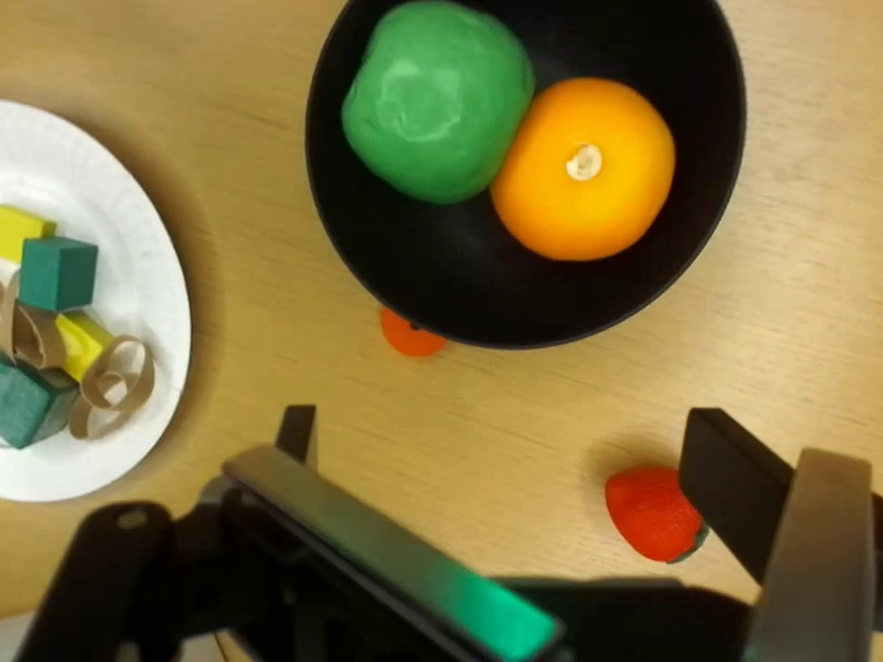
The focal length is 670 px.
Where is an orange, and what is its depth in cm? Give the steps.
Location: (581, 182)
Opposite edges: (545, 256), (630, 88)
Span in the image = √((630 - 545)² + (256 - 88)²) = 188 px
Actual span ≈ 7.6 cm
Depth = focal length × actual span / span in the image = 670 × 7.6 / 188 = 27.1 cm
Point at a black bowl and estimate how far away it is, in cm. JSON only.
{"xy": [434, 258], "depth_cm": 33.9}
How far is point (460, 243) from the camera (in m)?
0.344
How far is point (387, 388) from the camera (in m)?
0.374
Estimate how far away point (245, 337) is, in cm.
38.8
